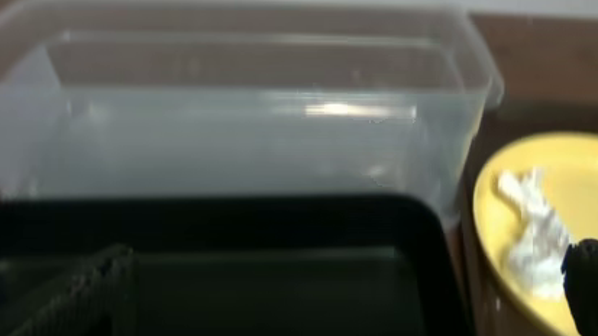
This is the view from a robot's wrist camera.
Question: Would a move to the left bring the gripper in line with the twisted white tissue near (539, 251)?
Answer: No.

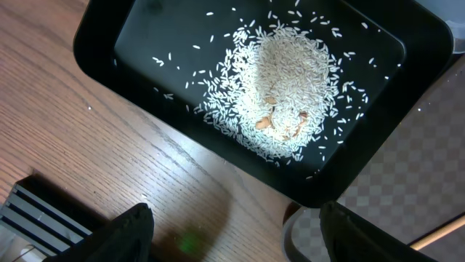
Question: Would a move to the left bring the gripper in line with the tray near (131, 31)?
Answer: Yes.

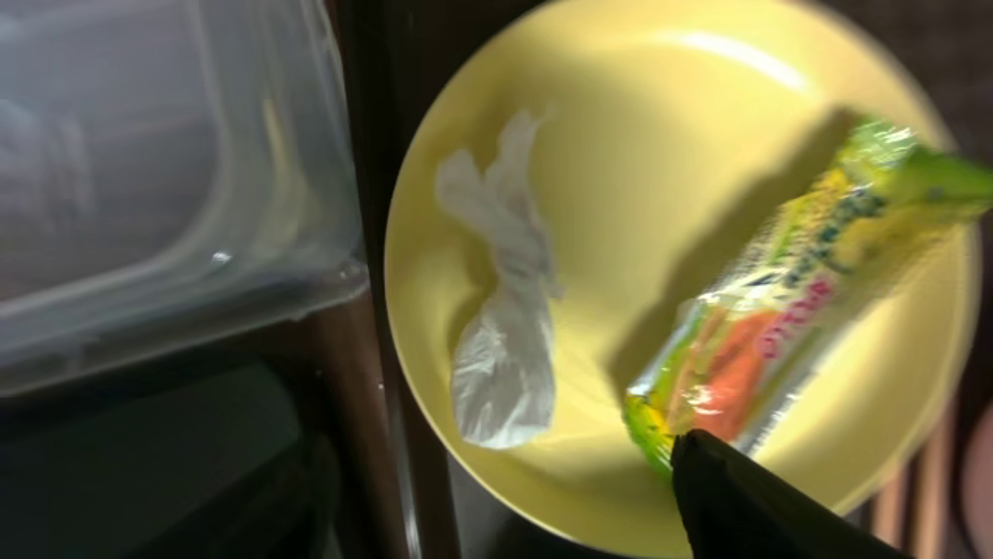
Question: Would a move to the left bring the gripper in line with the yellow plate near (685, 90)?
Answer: No.

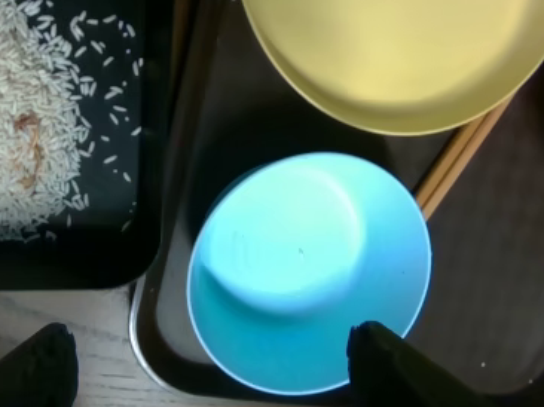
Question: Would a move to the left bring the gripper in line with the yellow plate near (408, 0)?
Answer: No.

